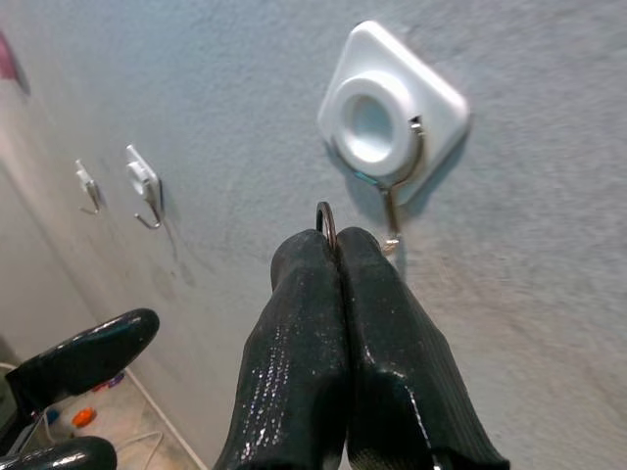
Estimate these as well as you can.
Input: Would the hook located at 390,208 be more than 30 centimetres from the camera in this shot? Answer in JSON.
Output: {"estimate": false}
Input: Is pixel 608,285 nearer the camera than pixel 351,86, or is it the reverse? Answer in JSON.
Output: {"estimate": "pixel 608,285"}
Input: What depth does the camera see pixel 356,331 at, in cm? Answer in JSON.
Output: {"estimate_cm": 6.2}
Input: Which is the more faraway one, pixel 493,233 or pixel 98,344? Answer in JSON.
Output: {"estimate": "pixel 98,344"}
